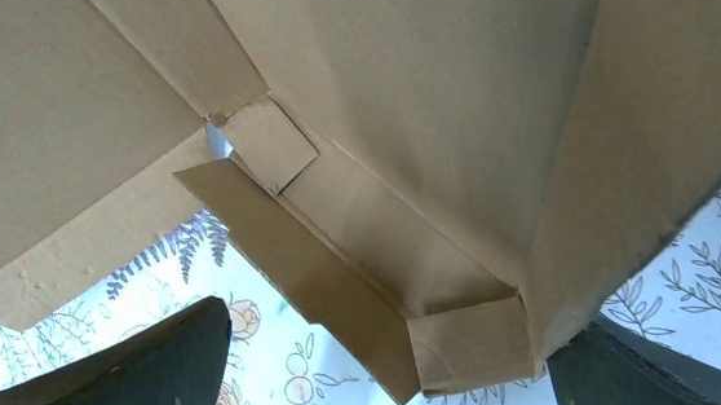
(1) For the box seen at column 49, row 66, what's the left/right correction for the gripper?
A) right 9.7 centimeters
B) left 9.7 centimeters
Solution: B
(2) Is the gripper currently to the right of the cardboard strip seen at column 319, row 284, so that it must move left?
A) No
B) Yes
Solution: B
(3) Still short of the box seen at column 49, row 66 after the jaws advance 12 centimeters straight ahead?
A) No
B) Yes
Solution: A
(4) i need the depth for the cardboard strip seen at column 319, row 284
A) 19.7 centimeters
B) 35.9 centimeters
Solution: A
